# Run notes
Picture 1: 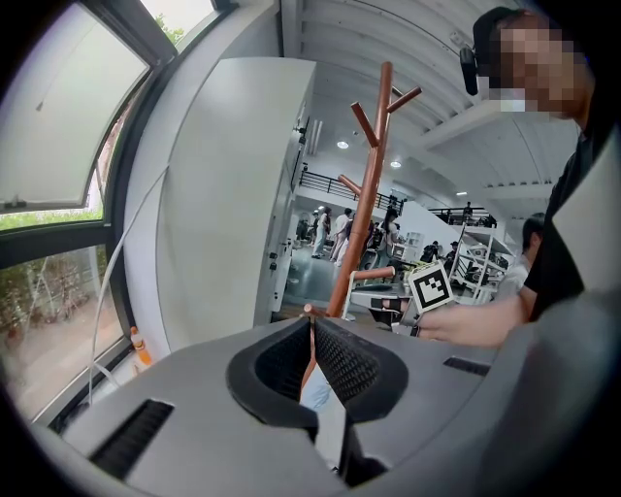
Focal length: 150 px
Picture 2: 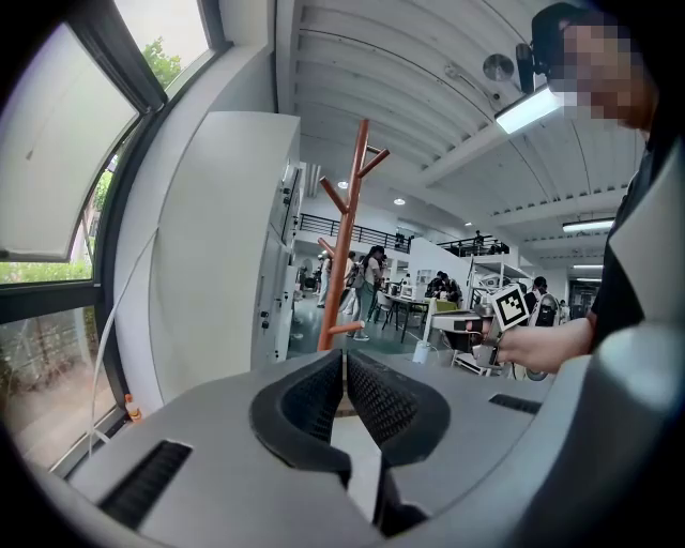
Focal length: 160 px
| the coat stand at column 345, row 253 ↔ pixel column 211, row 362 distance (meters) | 0.60 |
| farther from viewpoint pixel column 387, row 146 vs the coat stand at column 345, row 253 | pixel column 387, row 146 |
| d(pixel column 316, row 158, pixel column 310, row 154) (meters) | 0.09 |
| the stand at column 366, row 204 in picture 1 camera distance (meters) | 0.28 |
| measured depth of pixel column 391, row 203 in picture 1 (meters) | 5.10 |
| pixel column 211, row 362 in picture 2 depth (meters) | 0.44 |
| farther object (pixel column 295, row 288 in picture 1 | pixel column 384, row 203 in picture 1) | pixel column 384, row 203 in picture 1 |
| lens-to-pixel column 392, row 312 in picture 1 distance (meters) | 0.26 |
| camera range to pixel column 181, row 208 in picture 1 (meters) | 0.39 |
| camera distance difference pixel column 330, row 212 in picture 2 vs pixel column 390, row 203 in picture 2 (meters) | 1.54 |
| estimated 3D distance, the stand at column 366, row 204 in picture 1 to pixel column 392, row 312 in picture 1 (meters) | 0.22 |
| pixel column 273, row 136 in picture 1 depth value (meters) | 0.38 |
